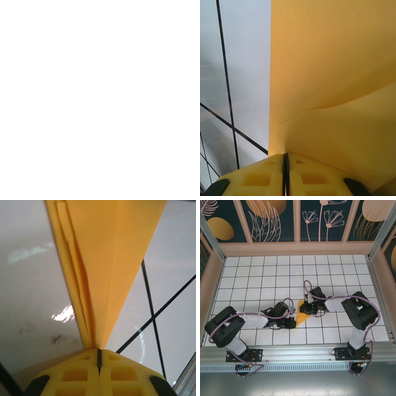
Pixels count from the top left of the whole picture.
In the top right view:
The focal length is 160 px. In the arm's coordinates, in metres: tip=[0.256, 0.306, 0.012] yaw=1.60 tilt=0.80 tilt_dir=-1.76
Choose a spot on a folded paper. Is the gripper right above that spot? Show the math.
Folded paper: pixel (337, 75)
Spot straight below the gripper: (289, 159)
Gap right in the image ≈ 0.027 m
Gap up in the image ≈ 0.051 m
Image right, in the arm's axes = (cos(yaw), sin(yaw)) = (cos(1.60), sin(1.60)) = (-0.029, 1.000)
Image up, in the arm's axes = (-sin(yaw), cos(yaw)) = (-1.000, -0.029)
Move = gap right × image right + gap up × image up = 0.027 × (-0.029, 1.000) + 0.051 × (-1.000, -0.029) = (-0.052, 0.026) m
Target = tip + move = (0.256, 0.306) + (-0.052, 0.026) = (0.204, 0.332) m
Distance to move = √((-0.052)² + 0.026²) = 0.058 m
Lined up (within 0.02 m)? 0.058 ≥ 0.02, so no
